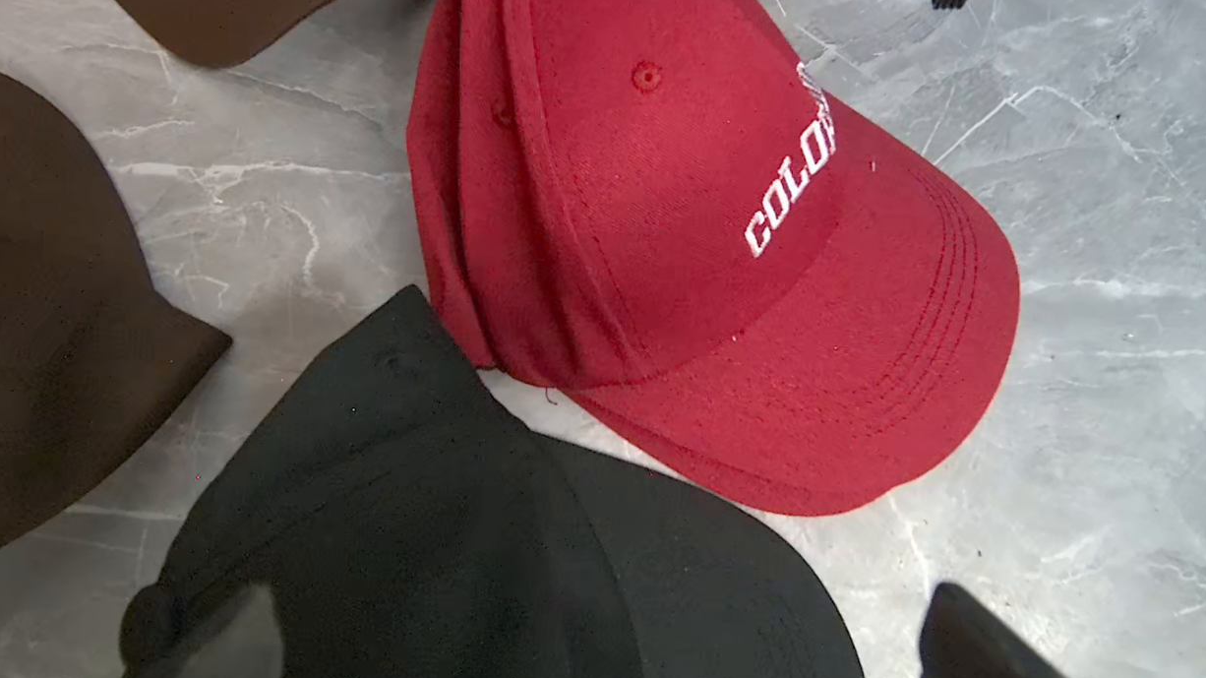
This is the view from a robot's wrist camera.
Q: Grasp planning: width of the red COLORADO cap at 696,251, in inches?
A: Somewhere near 5.4 inches.
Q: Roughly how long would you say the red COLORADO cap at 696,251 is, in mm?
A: It's 224 millimeters long.
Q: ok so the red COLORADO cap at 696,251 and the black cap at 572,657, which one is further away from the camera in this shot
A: The red COLORADO cap is more distant.
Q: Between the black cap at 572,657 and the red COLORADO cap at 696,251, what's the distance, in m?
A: ~0.110 meters
